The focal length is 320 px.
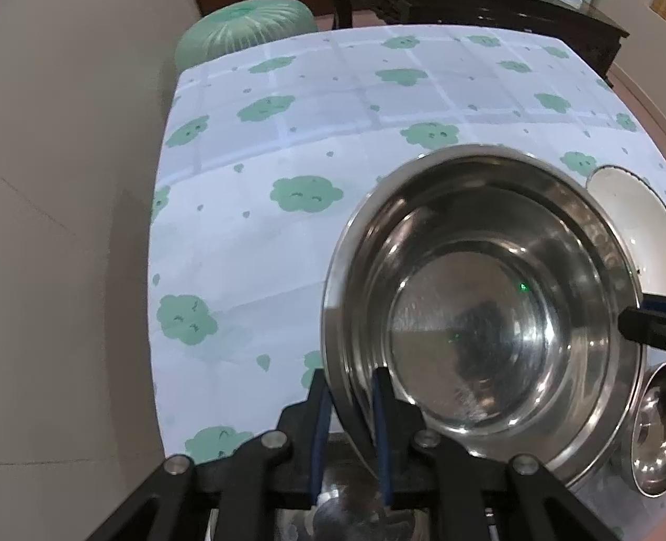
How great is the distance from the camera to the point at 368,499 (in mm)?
195

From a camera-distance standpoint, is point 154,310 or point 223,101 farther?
point 223,101

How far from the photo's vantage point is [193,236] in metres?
0.300

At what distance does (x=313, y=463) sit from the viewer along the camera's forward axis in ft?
0.226

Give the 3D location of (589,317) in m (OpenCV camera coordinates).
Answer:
(0.150, 0.024, 0.141)

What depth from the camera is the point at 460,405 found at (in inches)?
5.85

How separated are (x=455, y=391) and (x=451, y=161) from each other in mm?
115

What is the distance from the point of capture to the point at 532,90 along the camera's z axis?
1.162ft

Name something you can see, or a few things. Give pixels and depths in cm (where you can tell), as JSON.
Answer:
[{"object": "large steel bowl", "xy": [487, 306], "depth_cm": 16.0}, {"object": "small steel bowl", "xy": [665, 442]}, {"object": "green stool", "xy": [247, 24]}, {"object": "table", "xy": [336, 113], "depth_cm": 34.6}]

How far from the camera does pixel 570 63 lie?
0.397 metres

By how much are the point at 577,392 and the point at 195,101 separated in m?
0.534

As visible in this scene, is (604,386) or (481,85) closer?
(604,386)

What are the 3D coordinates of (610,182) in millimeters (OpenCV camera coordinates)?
(297, -105, 241)

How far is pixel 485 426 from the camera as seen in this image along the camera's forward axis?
0.143 metres

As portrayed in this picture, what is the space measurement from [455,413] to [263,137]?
33.2 centimetres

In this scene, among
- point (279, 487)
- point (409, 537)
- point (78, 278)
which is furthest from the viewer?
point (78, 278)

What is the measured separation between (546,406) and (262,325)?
0.218 m

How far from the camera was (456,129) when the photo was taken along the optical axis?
1.066 ft
